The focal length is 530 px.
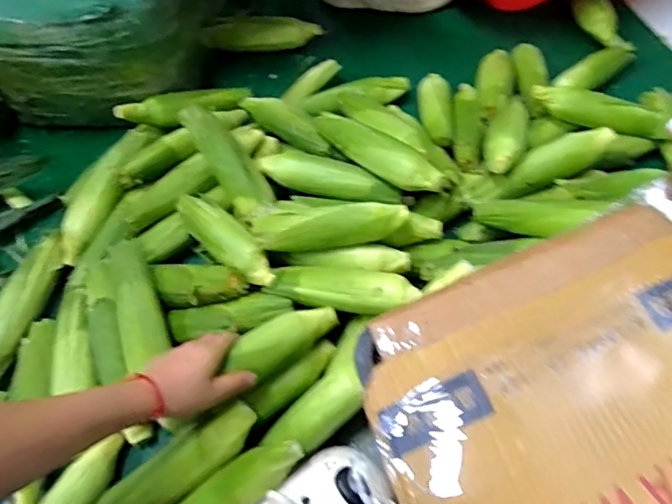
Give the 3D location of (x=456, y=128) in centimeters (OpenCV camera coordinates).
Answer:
(19.2, -19.6, 80.7)

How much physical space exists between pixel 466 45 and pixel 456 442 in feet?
3.026

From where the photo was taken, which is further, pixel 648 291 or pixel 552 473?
pixel 648 291

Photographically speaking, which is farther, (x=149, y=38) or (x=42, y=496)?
(x=149, y=38)

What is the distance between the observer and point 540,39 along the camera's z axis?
1.046 m

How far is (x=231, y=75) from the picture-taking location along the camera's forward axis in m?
1.059

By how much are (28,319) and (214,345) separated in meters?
0.337

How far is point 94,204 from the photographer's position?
2.668 feet

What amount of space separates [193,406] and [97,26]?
56.1 centimetres

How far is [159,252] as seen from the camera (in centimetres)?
80.3

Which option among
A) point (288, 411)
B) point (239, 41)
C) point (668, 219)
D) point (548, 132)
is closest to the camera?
point (668, 219)

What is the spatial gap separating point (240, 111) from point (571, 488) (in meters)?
0.758

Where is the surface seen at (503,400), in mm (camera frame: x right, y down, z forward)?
(129, 113, 403)

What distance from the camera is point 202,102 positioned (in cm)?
88.6

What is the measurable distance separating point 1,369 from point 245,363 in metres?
0.354

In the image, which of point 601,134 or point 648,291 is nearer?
point 648,291

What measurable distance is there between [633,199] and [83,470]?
2.239ft

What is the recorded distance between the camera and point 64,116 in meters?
0.953

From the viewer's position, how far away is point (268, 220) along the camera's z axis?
705mm

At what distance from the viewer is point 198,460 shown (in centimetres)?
62.5

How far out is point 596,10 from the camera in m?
0.927

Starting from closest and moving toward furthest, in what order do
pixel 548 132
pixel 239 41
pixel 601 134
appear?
pixel 601 134
pixel 548 132
pixel 239 41

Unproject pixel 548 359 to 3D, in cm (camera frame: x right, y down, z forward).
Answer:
(17.0, 8.5, 41.2)
